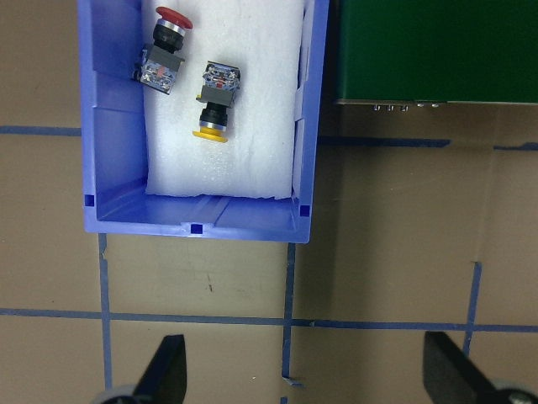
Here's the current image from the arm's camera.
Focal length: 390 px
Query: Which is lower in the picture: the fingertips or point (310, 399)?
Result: point (310, 399)
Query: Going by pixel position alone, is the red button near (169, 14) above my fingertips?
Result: yes
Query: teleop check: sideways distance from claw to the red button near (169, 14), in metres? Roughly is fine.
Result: left: 0.11 metres
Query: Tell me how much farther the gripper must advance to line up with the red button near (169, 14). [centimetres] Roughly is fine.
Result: approx. 24 centimetres
